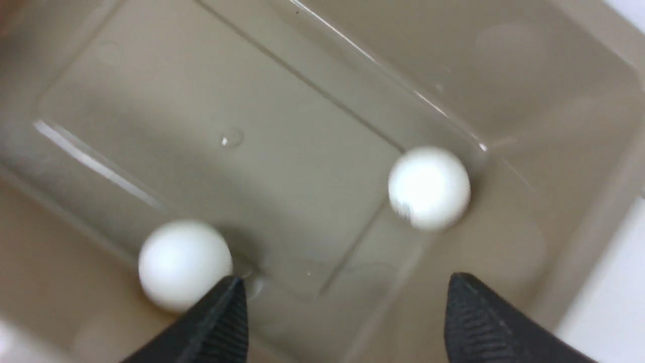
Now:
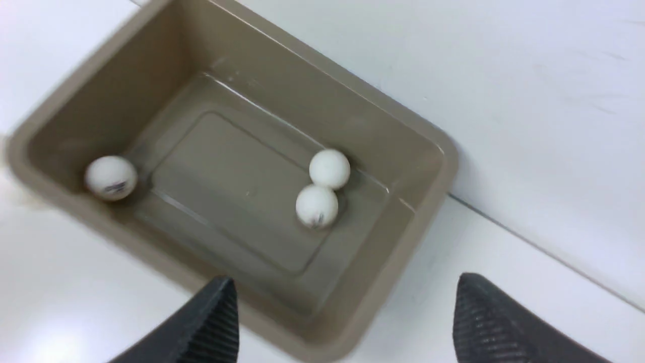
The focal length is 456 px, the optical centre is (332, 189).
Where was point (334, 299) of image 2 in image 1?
[378, 349]
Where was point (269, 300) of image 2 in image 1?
[261, 342]
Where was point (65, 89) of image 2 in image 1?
out of view
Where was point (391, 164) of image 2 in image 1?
[507, 101]
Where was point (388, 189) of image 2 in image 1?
[484, 145]
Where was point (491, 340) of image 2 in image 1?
on the gripper
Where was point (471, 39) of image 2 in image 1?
out of view
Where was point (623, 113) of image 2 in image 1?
out of view
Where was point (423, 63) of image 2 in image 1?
out of view
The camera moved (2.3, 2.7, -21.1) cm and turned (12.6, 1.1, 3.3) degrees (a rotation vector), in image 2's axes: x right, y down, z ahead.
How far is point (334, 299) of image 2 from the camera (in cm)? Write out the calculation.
Match in image 1: (378, 349)
Lens distortion: small
Corrected for the turn = (378, 349) rotated by (-12.6, -1.1, -3.3) degrees = (387, 470)
Parallax in y = 470 - 299 = 171 px
Pixels from centre = 470 - 189 = 281 px
Depth = (focal length × move down - pixels from centre × move ahead) / parallax = (456 × 2.7 - 281 × (-21.1)) / 171 = (1231.2 - (-5929.1)) / 171 = 7160.3 / 171 = 41.9 cm
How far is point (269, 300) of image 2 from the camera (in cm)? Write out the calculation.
Match in image 1: (261, 342)
Lens distortion: small
Corrected for the turn = (261, 342) rotated by (-12.6, -1.1, -3.3) degrees = (257, 470)
Parallax in y = 470 - 300 = 170 px
Pixels from centre = 470 - 189 = 281 px
Depth = (focal length × move down - pixels from centre × move ahead) / parallax = (456 × 2.7 - 281 × (-21.1)) / 170 = (1231.2 - (-5929.1)) / 170 = 7160.3 / 170 = 42.1 cm
